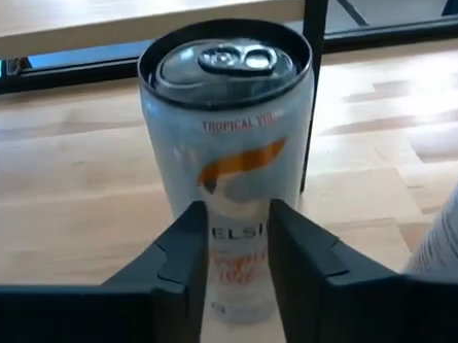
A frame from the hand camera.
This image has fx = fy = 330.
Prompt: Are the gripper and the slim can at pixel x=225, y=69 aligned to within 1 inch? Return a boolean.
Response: False

